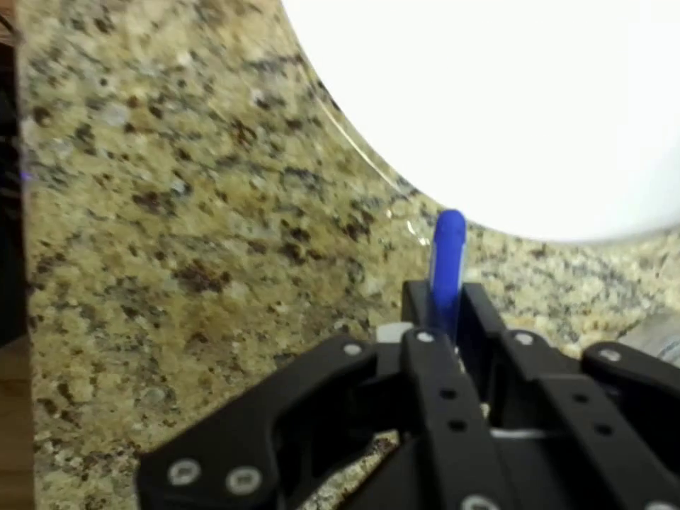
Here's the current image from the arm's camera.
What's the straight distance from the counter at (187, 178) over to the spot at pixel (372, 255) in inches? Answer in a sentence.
The estimated distance from the spot at pixel (372, 255) to the counter at (187, 178) is 3.8 inches.
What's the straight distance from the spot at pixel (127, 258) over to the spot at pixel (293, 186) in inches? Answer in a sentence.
The estimated distance from the spot at pixel (293, 186) to the spot at pixel (127, 258) is 3.5 inches.
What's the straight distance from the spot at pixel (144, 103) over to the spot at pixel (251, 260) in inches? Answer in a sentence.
The estimated distance from the spot at pixel (251, 260) to the spot at pixel (144, 103) is 3.5 inches.
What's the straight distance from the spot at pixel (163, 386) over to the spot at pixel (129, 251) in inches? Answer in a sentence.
The estimated distance from the spot at pixel (129, 251) to the spot at pixel (163, 386) is 2.9 inches.
